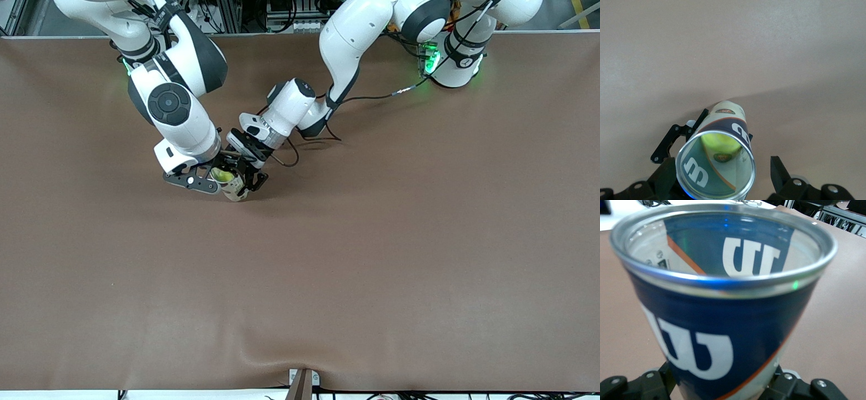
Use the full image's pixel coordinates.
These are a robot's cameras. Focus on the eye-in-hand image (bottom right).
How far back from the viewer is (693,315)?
0.214 ft

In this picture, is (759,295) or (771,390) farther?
(771,390)

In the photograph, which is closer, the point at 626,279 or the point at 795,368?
the point at 795,368

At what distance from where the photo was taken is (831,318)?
339 millimetres

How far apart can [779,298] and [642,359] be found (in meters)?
0.229

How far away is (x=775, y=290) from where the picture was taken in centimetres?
6.6

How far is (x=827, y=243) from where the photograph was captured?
107 millimetres

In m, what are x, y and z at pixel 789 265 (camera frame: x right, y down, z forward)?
(0.043, -0.029, 0.126)

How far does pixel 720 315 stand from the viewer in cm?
6.5

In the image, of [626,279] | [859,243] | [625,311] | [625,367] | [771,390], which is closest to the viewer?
[771,390]

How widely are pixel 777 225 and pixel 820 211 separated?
1673 mm

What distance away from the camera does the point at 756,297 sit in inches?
2.50

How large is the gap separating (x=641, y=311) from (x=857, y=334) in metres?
0.412

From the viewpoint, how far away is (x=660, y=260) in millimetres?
115

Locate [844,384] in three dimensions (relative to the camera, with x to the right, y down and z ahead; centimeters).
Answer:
(16.5, 12.4, 24.0)

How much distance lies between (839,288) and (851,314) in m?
0.098

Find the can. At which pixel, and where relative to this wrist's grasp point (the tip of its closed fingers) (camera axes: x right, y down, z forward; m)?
(725, 324), offset (0.007, -0.053, -0.097)

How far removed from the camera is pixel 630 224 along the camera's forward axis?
0.095 m
